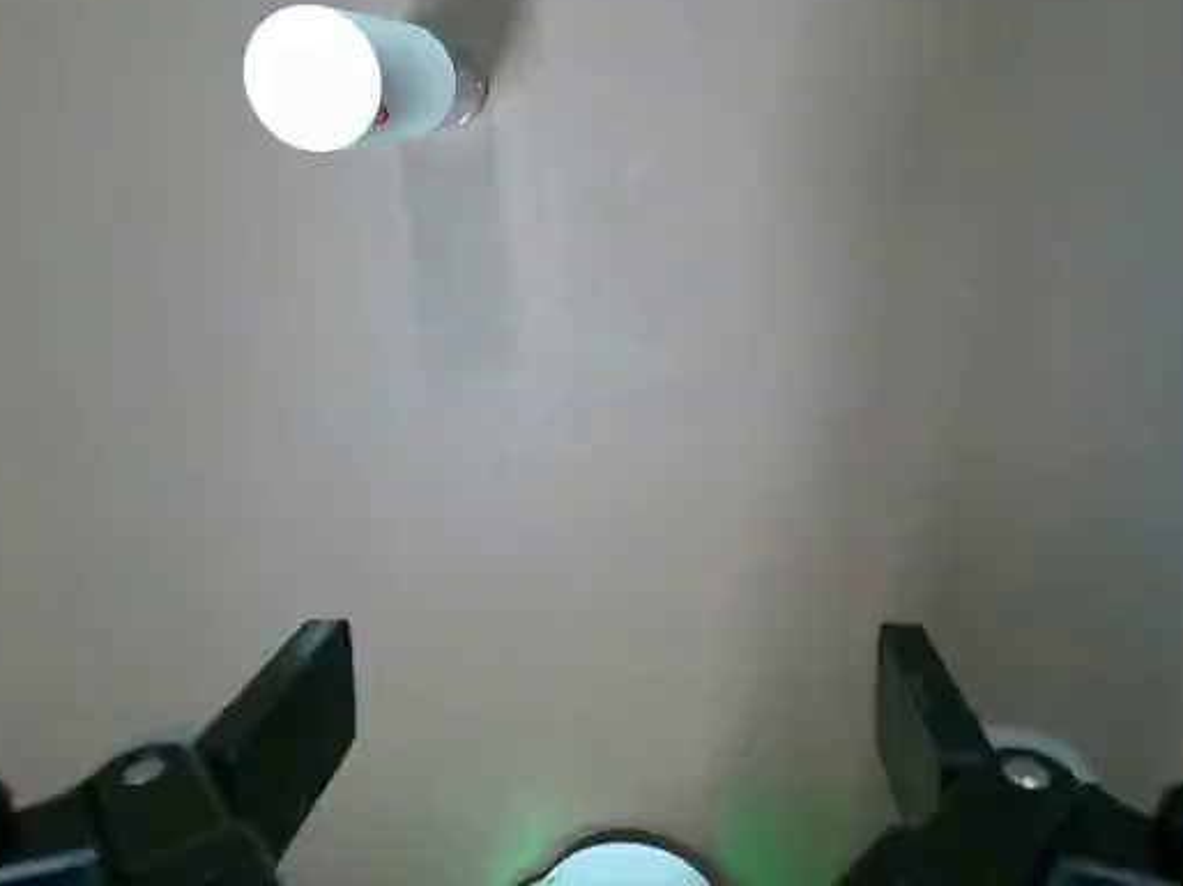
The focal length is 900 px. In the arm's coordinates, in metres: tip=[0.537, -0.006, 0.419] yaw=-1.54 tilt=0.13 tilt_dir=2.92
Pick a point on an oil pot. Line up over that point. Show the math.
Oil pot: at (348, 79)
Going straight down, the gripper lands at: (688, 260)
Error right in the image ≈ -0.137 m
Error up in the image ≈ 0.104 m
Image right, in the arm's axes = (cos(yaw), sin(yaw)) = (cos(-1.54), sin(-1.54)) = (0.031, -1.000)
Image up, in the arm's axes = (-sin(yaw), cos(yaw)) = (1.000, 0.031)
Move = error right × image right + error up × image up = -0.137 × (0.031, -1.000) + 0.104 × (1.000, 0.031) = (0.100, 0.140) m
Goal = tip + move = (0.537, -0.006) + (0.100, 0.140) = (0.637, 0.134) m
Distance to move = √(0.100² + 0.140²) = 0.172 m
Lined up to begin with (within 0.02 m)? 0.172 ≥ 0.02, so no
